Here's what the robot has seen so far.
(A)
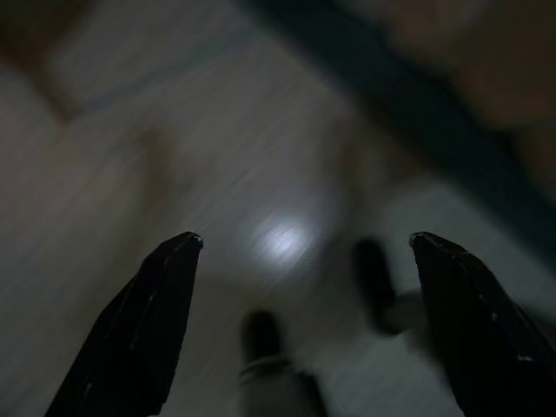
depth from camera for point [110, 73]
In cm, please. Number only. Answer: 73.6
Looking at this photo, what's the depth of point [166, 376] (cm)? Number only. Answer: 8.0
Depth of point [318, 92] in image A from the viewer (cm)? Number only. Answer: 75.2
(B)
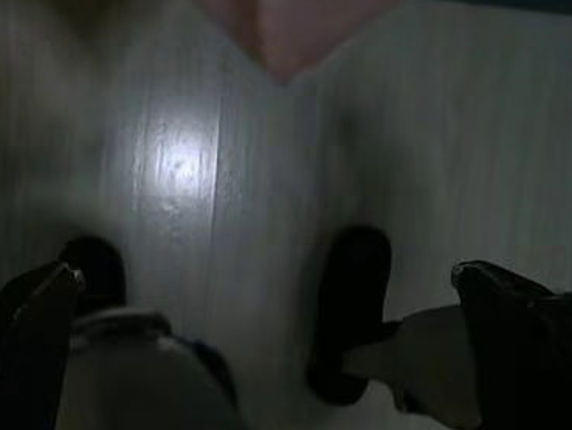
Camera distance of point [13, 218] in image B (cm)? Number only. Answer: 58.8
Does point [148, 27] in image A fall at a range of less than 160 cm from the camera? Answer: Yep.
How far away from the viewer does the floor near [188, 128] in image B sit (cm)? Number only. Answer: 62.6
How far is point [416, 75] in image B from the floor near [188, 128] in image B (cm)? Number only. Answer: 25.0
